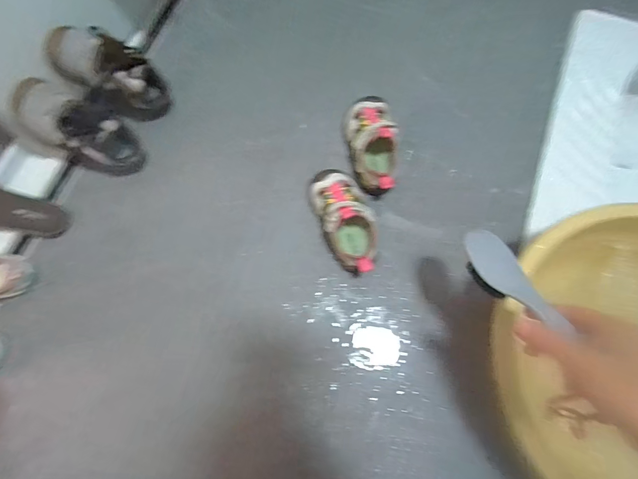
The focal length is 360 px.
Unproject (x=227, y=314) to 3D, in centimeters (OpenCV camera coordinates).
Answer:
(-13.2, 10.8, 52.1)

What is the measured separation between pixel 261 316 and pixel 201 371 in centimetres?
10.9

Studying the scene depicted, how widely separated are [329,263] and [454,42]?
17.43 inches

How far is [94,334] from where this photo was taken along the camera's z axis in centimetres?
52.2

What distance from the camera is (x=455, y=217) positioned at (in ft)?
1.802

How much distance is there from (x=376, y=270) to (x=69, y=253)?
0.461 metres

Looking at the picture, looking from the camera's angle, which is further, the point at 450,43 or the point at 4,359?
the point at 450,43

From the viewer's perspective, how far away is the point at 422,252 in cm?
53.9

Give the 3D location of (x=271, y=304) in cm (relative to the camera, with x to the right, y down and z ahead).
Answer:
(-6.8, 9.5, 52.7)

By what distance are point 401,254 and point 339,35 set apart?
0.422 m

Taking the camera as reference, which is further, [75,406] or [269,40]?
[269,40]

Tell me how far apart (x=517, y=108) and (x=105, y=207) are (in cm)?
66.2

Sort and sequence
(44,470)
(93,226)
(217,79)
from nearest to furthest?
(44,470)
(93,226)
(217,79)

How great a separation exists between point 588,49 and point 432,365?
1.906ft

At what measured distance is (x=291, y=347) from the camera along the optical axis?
514 millimetres

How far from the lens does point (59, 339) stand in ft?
1.702

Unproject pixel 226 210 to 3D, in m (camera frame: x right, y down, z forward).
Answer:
(-0.142, -0.044, 0.560)

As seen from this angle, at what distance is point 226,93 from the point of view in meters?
0.612

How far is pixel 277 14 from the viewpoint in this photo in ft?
2.207

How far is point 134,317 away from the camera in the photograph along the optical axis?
529 millimetres

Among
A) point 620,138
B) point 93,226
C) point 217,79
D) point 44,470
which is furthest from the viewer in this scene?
point 620,138

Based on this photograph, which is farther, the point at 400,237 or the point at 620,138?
the point at 620,138

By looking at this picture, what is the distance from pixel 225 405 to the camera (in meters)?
0.488
